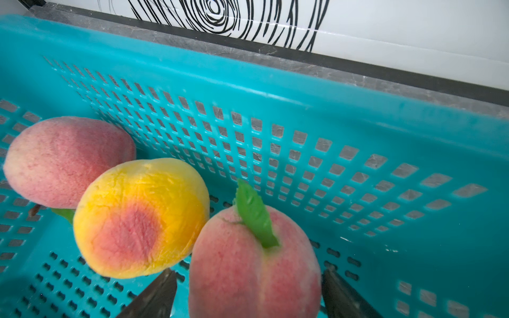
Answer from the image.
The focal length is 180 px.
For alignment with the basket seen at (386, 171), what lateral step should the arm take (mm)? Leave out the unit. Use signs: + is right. +57
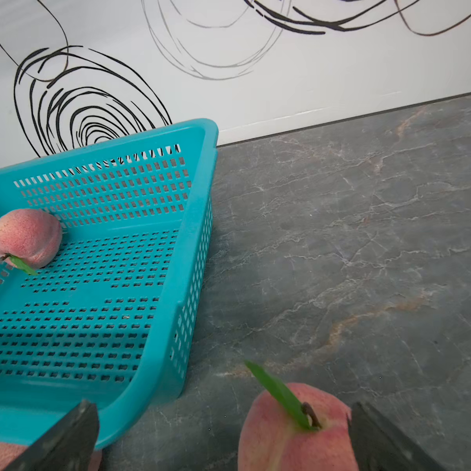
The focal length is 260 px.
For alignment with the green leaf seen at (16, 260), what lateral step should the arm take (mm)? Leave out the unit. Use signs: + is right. -261
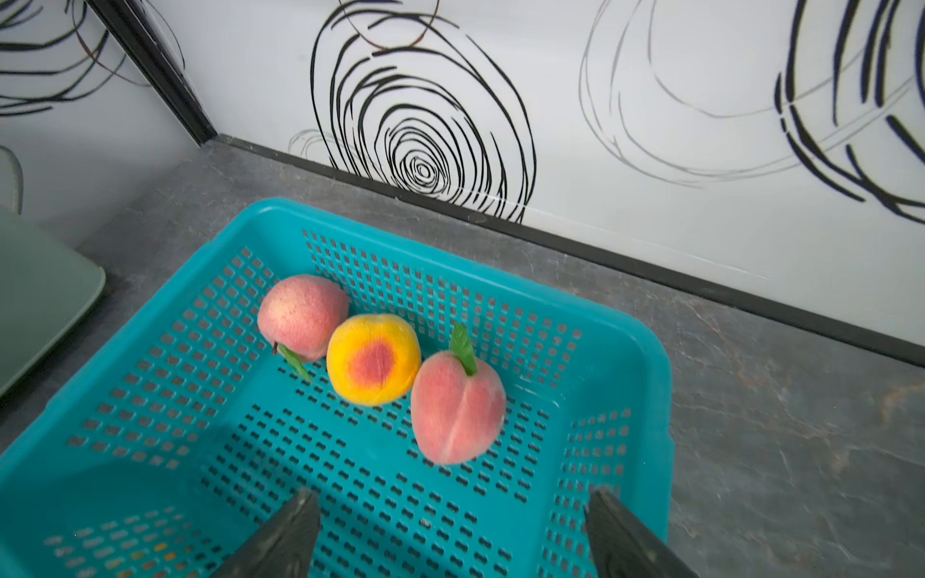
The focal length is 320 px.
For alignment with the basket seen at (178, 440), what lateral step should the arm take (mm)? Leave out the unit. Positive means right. -226
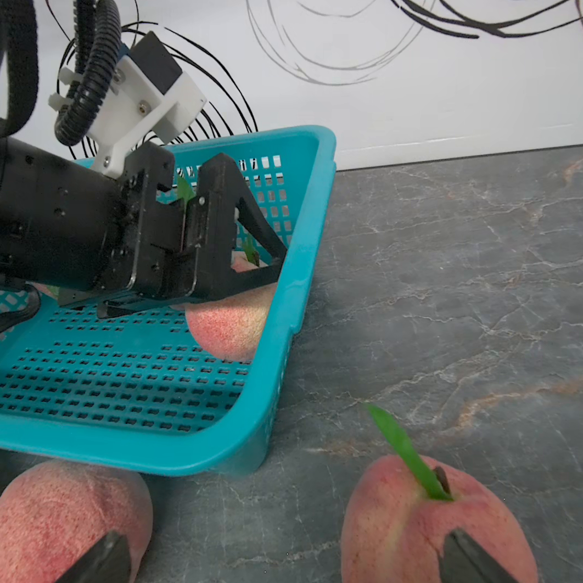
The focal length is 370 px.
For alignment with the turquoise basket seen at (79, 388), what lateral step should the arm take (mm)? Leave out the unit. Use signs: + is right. -174
